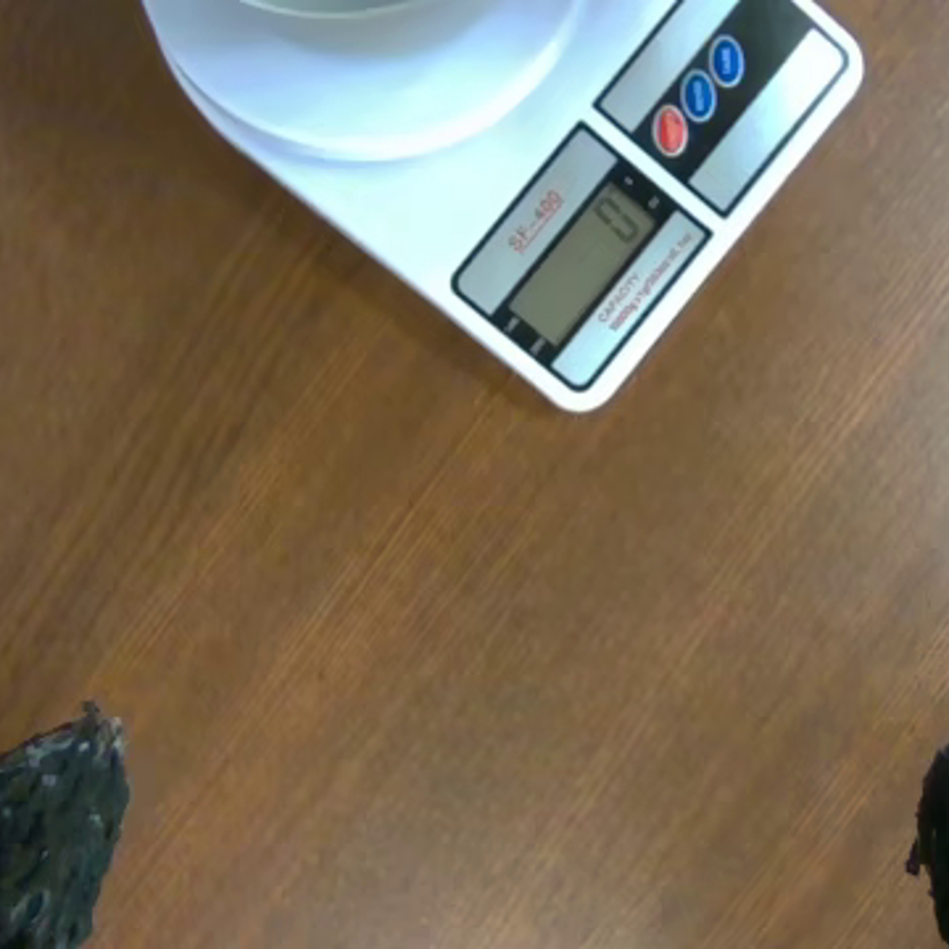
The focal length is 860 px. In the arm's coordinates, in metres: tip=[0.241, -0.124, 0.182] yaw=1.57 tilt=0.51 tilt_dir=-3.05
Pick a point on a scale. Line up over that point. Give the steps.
Scale: at (544, 146)
Where the gripper would land: (560, 607)
Gap right in the image ~ -0.006 m
Gap up in the image ~ 0.148 m
Image right, in the arm's axes = (cos(yaw), sin(yaw)) = (cos(1.57), sin(1.57)) = (0.001, 1.000)
Image up, in the arm's axes = (-sin(yaw), cos(yaw)) = (-1.000, 0.001)
Move = gap right * image right + gap up * image up = -0.006 * (0.001, 1.000) + 0.148 * (-1.000, 0.001) = (-0.148, -0.006) m
Goal = tip + move = (0.241, -0.124) + (-0.148, -0.006) = (0.093, -0.130) m
Distance to move = sqrt((-0.148)**2 + (-0.006)**2) = 0.148 m
Lined up before the move (within 0.02 m)? 0.148 >= 0.02, so no
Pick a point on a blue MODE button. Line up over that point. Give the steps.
Blue MODE button: at (726, 48)
Where the gripper would land: (560, 607)
Gap right in the image ~ 0.052 m
Gap up in the image ~ 0.181 m
Image right, in the arm's axes = (cos(yaw), sin(yaw)) = (cos(1.57), sin(1.57)) = (0.001, 1.000)
Image up, in the arm's axes = (-sin(yaw), cos(yaw)) = (-1.000, 0.001)
Move = gap right * image right + gap up * image up = 0.052 * (0.001, 1.000) + 0.181 * (-1.000, 0.001) = (-0.181, 0.052) m
Goal = tip + move = (0.241, -0.124) + (-0.181, 0.052) = (0.060, -0.072) m
Distance to move = sqrt((-0.181)**2 + 0.052**2) = 0.188 m
Lined up before the move (within 0.02 m)? 0.188 >= 0.02, so no
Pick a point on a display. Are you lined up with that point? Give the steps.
Display: at (602, 241)
Where the gripper would land: (560, 607)
Gap right in the image ~ 0.013 m
Gap up in the image ~ 0.118 m
Image right, in the arm's axes = (cos(yaw), sin(yaw)) = (cos(1.57), sin(1.57)) = (0.001, 1.000)
Image up, in the arm's axes = (-sin(yaw), cos(yaw)) = (-1.000, 0.001)
Move = gap right * image right + gap up * image up = 0.013 * (0.001, 1.000) + 0.118 * (-1.000, 0.001) = (-0.118, 0.013) m
Goal = tip + move = (0.241, -0.124) + (-0.118, 0.013) = (0.123, -0.111) m
Distance to move = sqrt((-0.118)**2 + 0.013**2) = 0.119 m
Lined up (within 0.02 m)? 0.119 >= 0.02, so no
